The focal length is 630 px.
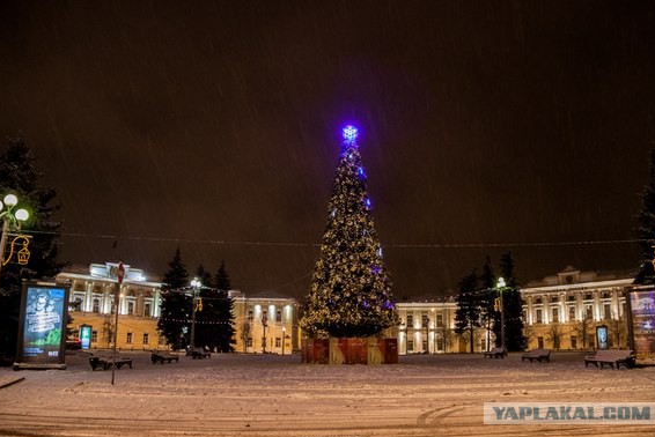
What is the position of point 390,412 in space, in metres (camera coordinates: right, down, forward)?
(1.25, 3.85, 12.53)

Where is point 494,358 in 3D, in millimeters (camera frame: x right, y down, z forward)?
(13406, 11273, 50499)

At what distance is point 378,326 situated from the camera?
36368mm

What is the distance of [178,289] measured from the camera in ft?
248

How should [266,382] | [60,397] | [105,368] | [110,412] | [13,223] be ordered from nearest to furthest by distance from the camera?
1. [110,412]
2. [60,397]
3. [266,382]
4. [13,223]
5. [105,368]

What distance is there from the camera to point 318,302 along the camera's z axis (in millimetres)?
36660

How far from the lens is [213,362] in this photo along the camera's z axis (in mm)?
41134

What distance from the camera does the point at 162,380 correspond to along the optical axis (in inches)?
832

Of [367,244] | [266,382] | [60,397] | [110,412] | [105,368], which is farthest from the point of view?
[367,244]

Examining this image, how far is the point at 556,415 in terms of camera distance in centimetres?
1184

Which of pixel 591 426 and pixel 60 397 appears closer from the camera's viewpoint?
pixel 591 426

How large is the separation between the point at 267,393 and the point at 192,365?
19.2 meters

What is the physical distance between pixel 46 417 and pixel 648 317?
2771 cm

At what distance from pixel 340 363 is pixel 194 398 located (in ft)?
69.5

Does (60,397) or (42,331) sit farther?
(42,331)

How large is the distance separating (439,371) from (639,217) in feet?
61.6

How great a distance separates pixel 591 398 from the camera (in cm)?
1484

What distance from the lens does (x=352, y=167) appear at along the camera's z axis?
38.1 m

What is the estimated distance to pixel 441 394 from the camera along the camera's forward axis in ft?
52.6

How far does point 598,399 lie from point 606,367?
64.3ft

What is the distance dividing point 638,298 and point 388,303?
13120 mm

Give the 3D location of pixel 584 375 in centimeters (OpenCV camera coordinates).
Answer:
(998, 608, 2439)

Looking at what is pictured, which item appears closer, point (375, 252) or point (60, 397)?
point (60, 397)
